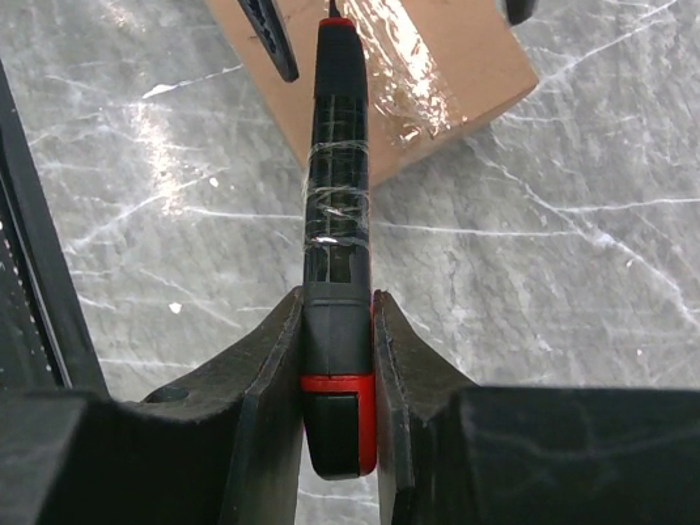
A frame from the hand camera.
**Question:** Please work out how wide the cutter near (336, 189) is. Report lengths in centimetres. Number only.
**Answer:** 1.6

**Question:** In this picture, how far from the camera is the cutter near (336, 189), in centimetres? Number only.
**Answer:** 13.5

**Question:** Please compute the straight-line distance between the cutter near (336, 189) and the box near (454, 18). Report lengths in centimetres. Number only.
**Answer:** 24.2

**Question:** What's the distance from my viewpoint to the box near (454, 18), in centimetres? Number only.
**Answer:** 32.9

